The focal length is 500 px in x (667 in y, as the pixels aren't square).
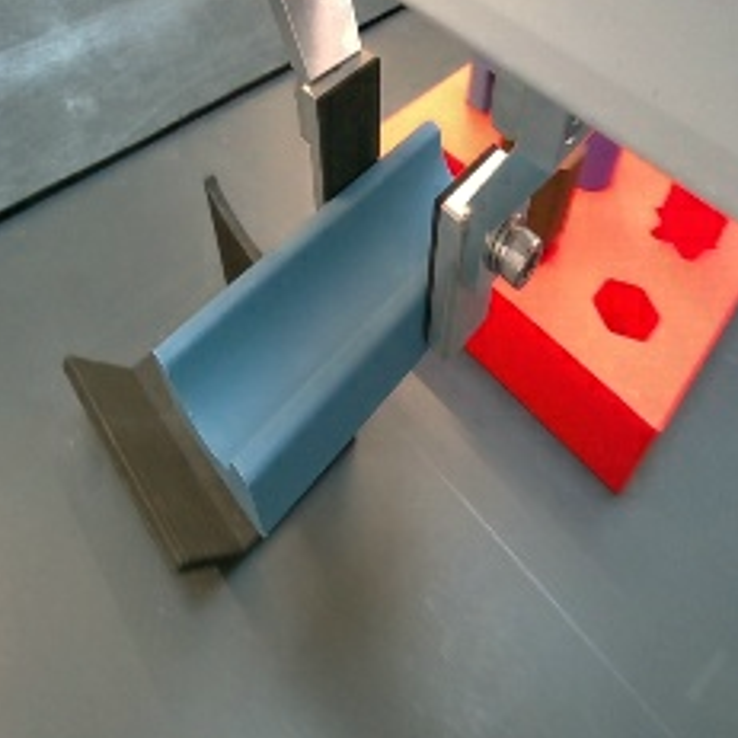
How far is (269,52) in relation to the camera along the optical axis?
469mm

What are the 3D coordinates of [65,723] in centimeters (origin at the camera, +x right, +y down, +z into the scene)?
(-13.3, 11.6, 21.8)

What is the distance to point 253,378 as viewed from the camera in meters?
0.127

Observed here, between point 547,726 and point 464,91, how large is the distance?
0.318m

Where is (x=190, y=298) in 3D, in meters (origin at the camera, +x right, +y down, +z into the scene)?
(-0.121, -0.036, 0.338)

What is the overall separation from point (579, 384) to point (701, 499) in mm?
88

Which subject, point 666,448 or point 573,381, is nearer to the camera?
point 573,381

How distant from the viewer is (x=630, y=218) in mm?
306

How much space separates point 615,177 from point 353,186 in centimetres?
24.6

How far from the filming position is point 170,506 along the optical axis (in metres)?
0.236

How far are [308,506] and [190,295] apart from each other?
0.486 feet

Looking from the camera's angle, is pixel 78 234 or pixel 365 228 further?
pixel 78 234

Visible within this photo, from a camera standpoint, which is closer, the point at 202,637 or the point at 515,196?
the point at 515,196

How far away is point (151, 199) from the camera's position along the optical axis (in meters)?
0.388

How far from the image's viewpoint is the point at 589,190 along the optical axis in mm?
317

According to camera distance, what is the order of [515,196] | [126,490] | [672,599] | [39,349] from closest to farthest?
[515,196], [672,599], [126,490], [39,349]

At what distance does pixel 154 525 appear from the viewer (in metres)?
0.222

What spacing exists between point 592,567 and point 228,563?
18.5 cm

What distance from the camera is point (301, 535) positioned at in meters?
0.260

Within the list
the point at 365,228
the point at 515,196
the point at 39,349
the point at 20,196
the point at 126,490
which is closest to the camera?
the point at 515,196

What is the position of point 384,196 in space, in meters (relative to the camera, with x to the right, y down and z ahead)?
(0.005, -0.041, 0.156)

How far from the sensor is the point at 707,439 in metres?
0.289

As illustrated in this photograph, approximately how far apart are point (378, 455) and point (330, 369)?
161 mm
